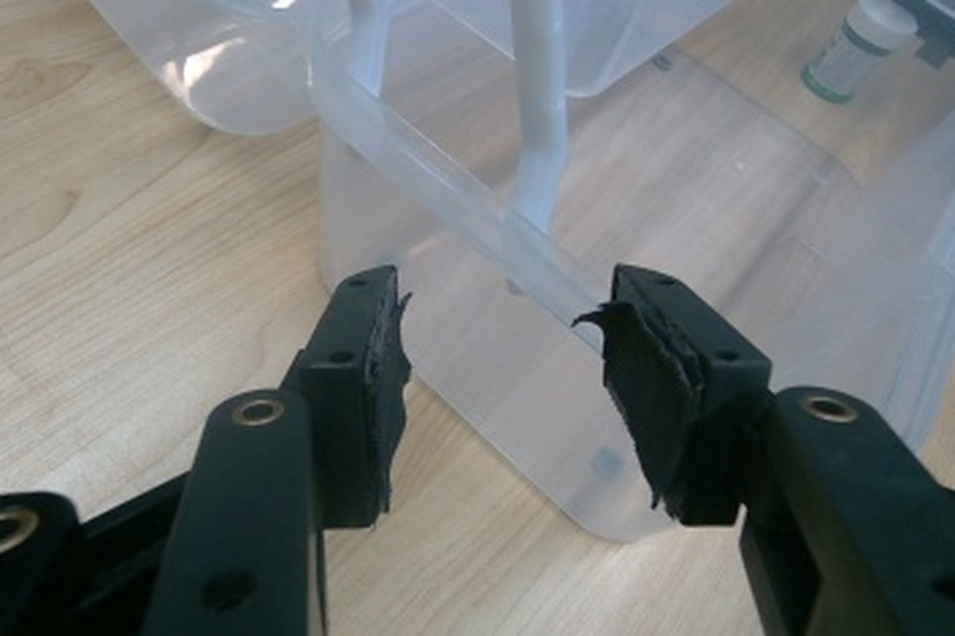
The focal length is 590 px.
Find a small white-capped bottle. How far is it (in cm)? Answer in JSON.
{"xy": [877, 28], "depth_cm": 36.2}
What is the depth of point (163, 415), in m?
0.198
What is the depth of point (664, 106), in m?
0.354
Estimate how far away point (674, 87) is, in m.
0.367
